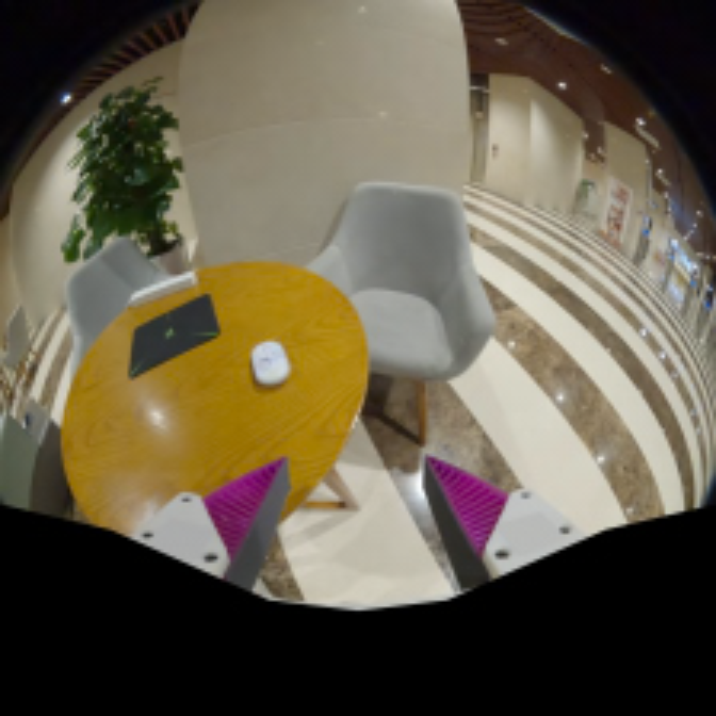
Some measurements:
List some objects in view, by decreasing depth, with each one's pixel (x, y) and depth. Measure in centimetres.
- grey armchair: [401, 254]; 114.9 cm
- white rectangular box: [186, 279]; 67.1 cm
- black mouse pad: [193, 324]; 56.1 cm
- white computer mouse: [270, 359]; 45.5 cm

